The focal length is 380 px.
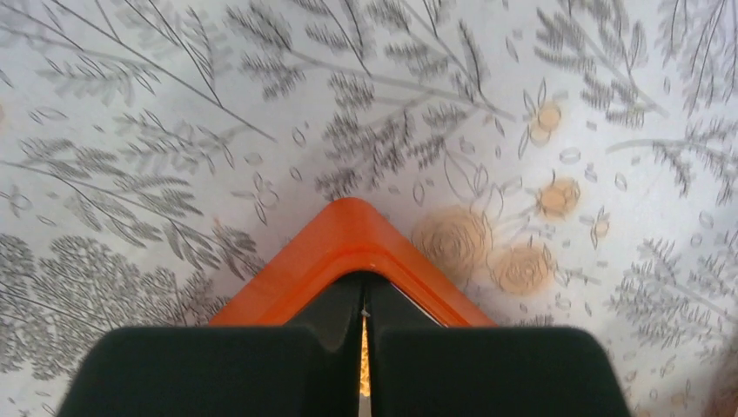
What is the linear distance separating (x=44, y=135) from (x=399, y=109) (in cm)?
13.7

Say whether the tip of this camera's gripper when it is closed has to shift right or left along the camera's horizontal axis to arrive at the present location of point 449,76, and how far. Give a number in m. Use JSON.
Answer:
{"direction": "right", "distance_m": 0.034}

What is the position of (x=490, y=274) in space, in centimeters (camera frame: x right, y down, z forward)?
(5.8, 3.1, 18.3)

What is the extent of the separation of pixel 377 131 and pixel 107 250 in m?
0.13

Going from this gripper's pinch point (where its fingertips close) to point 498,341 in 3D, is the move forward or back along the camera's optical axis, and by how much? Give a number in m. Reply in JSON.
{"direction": "back", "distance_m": 0.116}

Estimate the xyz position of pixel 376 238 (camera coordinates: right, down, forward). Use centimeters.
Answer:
(0.2, 0.9, 13.2)

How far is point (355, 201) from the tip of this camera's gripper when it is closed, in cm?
2.7

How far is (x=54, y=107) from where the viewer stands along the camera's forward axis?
0.14 meters

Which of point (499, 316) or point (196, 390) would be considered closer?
point (196, 390)

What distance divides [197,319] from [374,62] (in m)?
0.14

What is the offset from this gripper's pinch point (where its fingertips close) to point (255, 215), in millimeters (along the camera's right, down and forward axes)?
(-48, -17, 11)

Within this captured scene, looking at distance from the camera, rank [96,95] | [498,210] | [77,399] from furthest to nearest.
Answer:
[498,210] > [96,95] > [77,399]

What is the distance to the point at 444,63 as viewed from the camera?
14.9cm

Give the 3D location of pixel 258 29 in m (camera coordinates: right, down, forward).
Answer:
(-0.042, -0.068, 0.138)

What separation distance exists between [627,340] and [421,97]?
17.8 centimetres

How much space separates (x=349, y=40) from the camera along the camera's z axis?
0.14 m

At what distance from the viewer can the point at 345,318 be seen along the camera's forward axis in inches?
3.26

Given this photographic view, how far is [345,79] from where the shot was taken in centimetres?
14.7

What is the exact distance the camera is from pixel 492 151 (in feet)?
0.54

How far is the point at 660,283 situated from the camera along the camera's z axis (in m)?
0.20

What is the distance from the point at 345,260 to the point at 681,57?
0.17 meters

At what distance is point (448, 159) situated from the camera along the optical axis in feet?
0.53

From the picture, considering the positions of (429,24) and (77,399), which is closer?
(77,399)

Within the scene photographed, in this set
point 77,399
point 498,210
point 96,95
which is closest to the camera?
point 77,399

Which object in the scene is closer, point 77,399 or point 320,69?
point 77,399

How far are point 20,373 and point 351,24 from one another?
216mm

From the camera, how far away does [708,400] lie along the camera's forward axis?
0.23 metres
